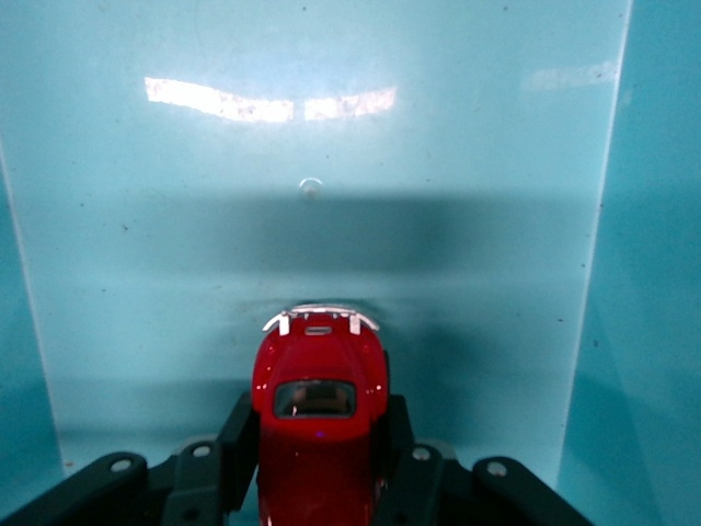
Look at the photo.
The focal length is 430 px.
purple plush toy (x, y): no purple plush toy in view
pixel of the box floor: (328, 218)
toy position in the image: (317, 410)
